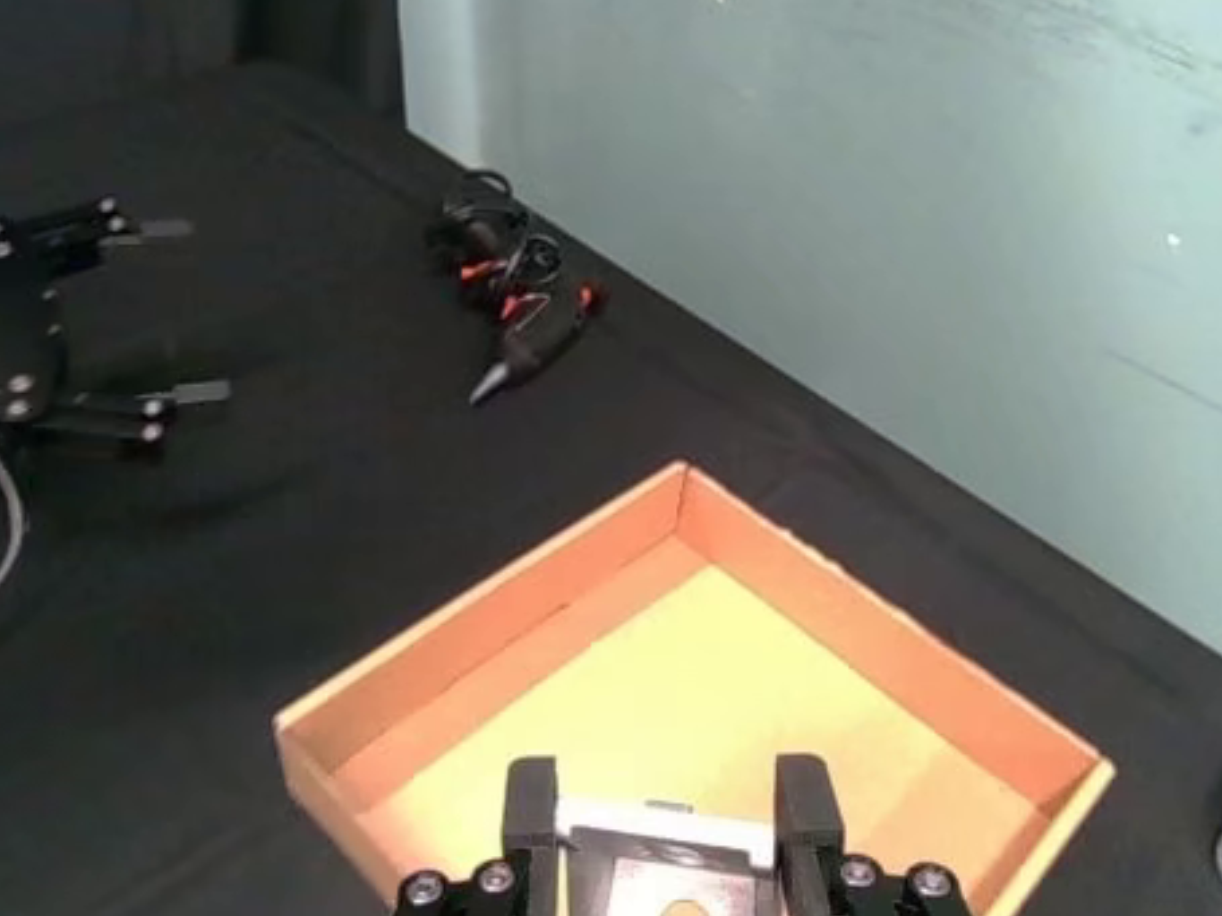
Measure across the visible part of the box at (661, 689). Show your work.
Real size ≈ 24.4 cm
Edges: (348, 670), (1042, 713)
Apparent size = sqrt((1042 - 348)^2 + (713 - 670)^2) = 695 px
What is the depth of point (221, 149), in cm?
72.2
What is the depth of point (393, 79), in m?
1.06
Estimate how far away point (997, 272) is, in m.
0.76
